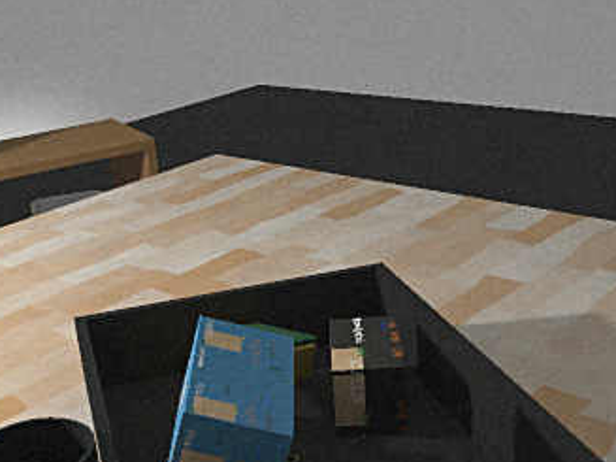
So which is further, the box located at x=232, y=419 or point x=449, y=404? point x=449, y=404
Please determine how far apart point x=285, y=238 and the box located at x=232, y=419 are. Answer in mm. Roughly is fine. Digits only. 684
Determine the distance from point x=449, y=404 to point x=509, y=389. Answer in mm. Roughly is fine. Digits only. 118
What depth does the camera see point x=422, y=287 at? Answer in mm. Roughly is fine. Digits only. 1075
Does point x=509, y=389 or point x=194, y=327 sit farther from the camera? point x=194, y=327
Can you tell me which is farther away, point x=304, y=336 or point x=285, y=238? point x=285, y=238
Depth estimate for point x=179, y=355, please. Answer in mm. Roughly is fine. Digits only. 904
